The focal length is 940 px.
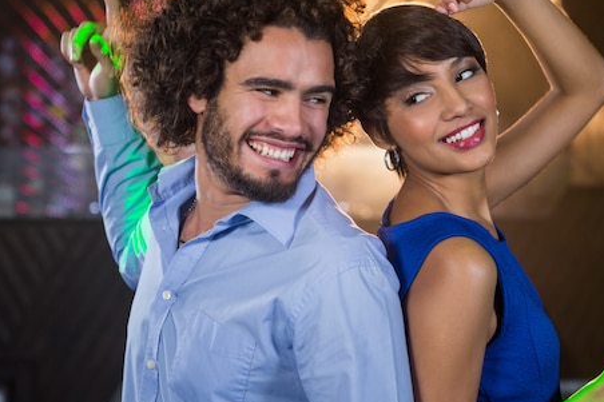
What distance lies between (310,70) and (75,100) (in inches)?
139

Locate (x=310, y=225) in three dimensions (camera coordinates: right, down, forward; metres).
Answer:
(0.01, 0.04, 1.39)

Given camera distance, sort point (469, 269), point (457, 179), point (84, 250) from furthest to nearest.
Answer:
point (84, 250) > point (457, 179) > point (469, 269)

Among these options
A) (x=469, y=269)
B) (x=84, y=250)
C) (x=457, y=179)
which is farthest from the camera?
(x=84, y=250)

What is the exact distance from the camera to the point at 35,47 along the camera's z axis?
188 inches

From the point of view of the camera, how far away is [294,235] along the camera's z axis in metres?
1.39

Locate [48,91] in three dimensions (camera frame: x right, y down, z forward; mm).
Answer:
(-1260, -547, 4749)

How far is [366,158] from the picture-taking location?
475cm

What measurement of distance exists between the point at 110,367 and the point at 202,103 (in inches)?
121

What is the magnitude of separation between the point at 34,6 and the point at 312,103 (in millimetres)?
3729

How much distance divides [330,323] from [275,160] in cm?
28

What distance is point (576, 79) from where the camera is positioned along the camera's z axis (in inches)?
73.8

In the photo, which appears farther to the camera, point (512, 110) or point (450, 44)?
point (512, 110)

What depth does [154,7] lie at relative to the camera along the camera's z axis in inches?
70.5

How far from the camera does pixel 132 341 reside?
155cm

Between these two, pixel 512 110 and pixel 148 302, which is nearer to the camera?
pixel 148 302

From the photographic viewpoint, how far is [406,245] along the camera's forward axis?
1.49 m

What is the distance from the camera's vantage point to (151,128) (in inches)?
70.7

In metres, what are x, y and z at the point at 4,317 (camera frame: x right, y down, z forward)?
(-1.36, 0.53, 4.41)

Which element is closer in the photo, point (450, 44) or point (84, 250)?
point (450, 44)

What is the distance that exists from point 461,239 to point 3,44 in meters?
3.83

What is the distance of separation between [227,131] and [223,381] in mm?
379

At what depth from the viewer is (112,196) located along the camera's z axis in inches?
75.8
